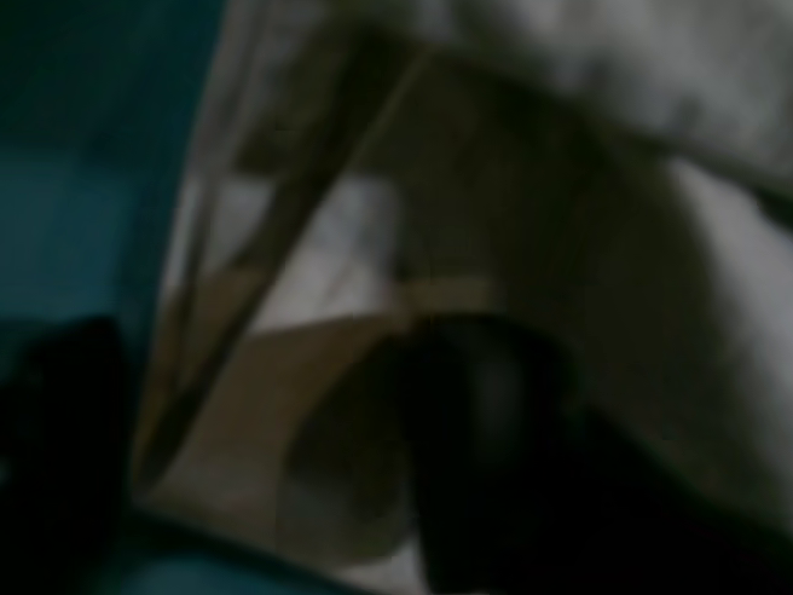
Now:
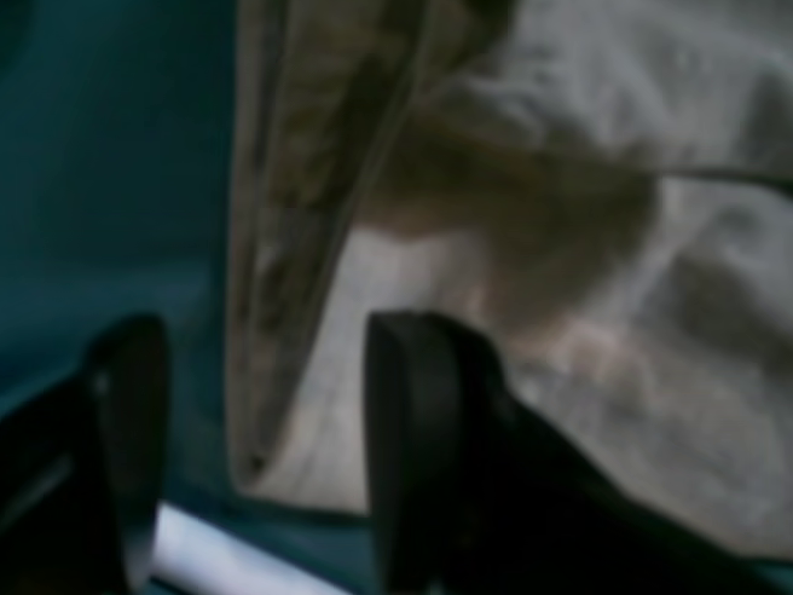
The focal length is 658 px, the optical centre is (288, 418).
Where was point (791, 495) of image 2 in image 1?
out of view
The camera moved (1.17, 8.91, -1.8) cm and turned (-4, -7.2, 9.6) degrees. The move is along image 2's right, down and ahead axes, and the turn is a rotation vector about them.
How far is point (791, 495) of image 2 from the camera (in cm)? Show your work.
In image 1: out of view, so can't triangulate
Depth ≈ 16.4 cm
